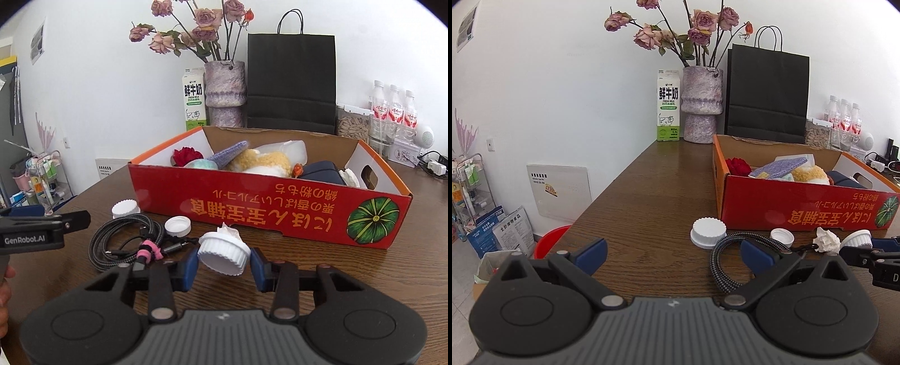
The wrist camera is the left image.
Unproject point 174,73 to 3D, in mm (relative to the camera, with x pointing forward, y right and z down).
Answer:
(692, -196, -510)

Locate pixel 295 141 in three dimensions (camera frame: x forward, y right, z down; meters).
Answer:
(0.328, 0.120, -0.103)

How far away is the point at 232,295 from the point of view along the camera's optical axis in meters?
0.163

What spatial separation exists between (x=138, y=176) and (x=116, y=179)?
0.643 feet

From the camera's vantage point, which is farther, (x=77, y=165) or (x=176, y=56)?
(x=77, y=165)

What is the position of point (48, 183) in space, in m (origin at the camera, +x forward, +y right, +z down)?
(1.219, -1.419, -0.153)

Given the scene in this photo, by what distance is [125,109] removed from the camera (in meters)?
0.861

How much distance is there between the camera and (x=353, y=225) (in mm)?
181

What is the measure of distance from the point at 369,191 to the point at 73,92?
151.0cm

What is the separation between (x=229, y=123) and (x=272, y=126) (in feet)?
0.455

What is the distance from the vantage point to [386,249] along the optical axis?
18.3 cm

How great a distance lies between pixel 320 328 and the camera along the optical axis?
4.6 cm

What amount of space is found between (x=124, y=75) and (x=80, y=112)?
47.9 centimetres

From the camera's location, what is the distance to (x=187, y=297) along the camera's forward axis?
0.162 metres

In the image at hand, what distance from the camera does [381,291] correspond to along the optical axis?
5.56 inches

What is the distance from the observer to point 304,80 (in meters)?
0.466

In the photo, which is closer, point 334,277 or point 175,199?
point 334,277

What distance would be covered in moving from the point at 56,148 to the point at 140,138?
3.546 feet

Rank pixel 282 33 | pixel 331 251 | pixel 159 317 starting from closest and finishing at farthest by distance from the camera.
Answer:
pixel 159 317 < pixel 331 251 < pixel 282 33

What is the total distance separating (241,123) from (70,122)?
122.8 cm

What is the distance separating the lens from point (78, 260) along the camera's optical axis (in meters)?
0.195

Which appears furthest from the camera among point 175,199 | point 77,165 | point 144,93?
point 77,165

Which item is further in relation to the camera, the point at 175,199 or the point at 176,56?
the point at 176,56
